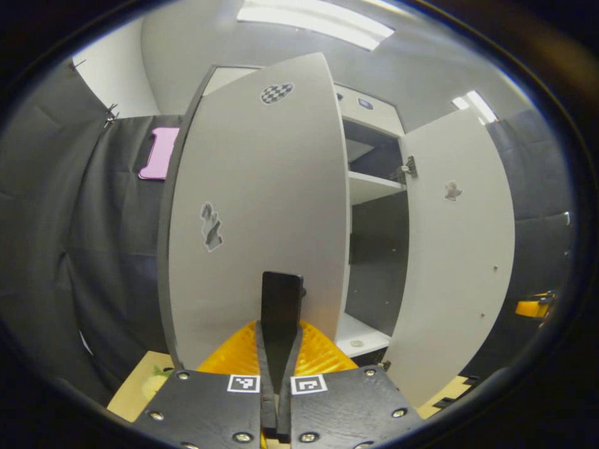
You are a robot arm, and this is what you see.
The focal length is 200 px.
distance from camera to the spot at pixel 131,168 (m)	0.26
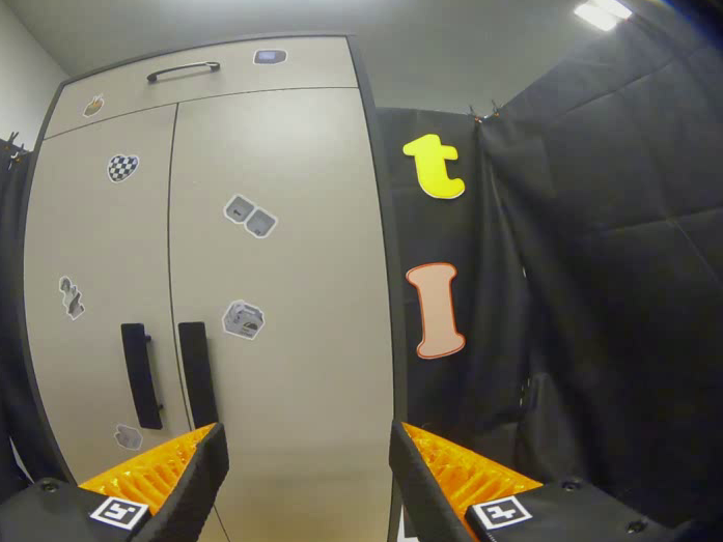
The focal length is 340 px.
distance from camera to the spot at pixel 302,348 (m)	0.35
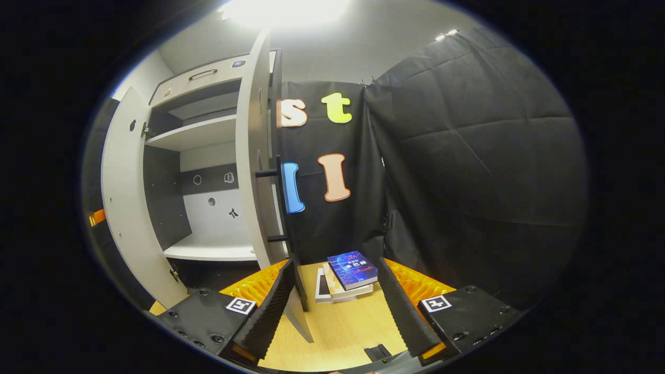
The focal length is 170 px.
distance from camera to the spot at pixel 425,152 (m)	0.68
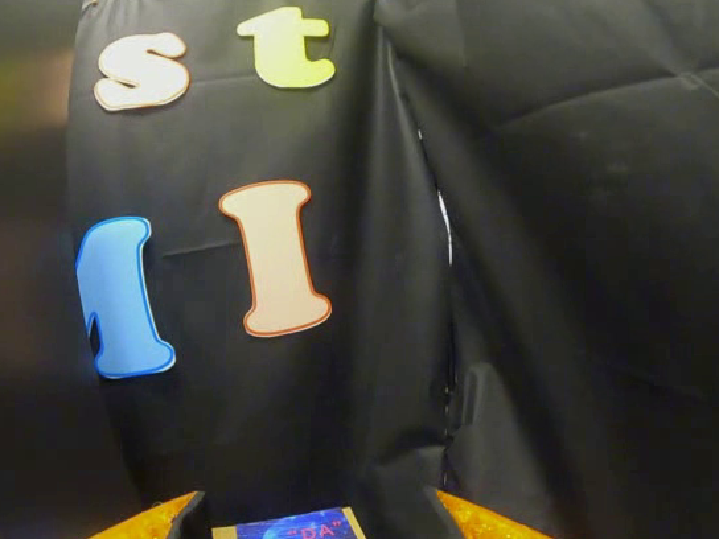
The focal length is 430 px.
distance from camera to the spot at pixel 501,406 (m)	0.72
